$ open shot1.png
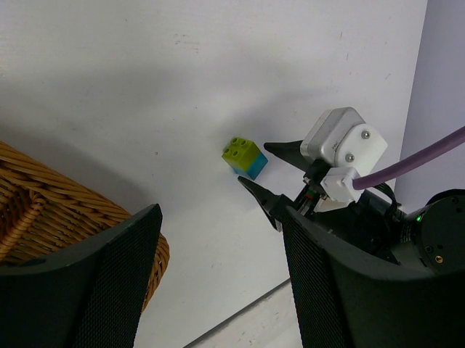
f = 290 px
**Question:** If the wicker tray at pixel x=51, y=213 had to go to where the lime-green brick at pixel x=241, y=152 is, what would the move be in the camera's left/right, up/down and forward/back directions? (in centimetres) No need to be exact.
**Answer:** right: 16 cm / up: 6 cm / forward: 9 cm

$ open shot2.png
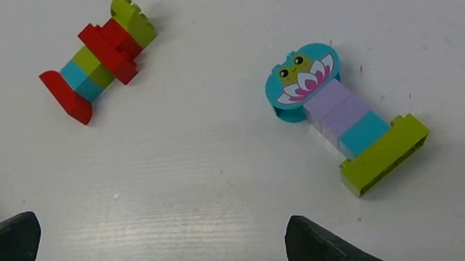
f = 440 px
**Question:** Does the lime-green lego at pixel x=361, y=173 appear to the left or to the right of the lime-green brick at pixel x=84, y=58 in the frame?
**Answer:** right

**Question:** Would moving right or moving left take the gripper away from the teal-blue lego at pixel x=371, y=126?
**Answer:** left

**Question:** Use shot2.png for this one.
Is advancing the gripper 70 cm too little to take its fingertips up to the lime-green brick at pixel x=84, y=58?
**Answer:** nope

